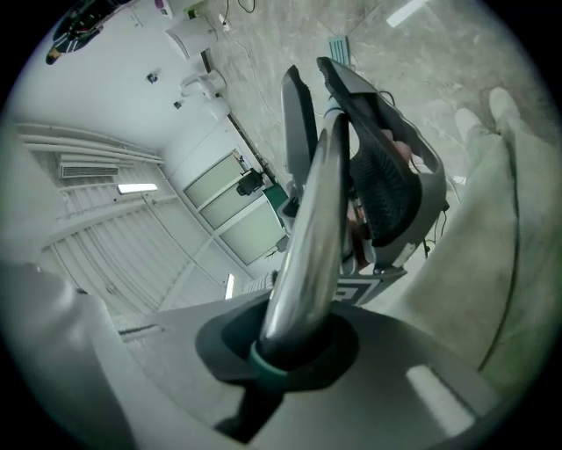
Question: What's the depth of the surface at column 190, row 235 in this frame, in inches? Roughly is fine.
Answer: 129 in

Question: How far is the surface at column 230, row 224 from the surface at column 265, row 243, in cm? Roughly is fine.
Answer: 133 cm

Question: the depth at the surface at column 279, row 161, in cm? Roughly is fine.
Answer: 245 cm

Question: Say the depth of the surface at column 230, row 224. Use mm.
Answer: 4102 mm

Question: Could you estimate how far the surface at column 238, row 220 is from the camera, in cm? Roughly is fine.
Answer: 412 cm

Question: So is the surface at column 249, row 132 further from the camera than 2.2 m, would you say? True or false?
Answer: true

